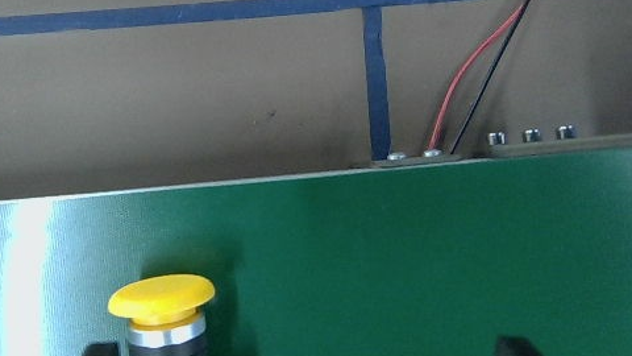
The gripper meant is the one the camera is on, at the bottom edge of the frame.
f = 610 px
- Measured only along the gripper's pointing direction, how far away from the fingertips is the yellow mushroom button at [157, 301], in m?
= 0.067
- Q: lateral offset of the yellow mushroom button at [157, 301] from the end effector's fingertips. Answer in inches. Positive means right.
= -2.0
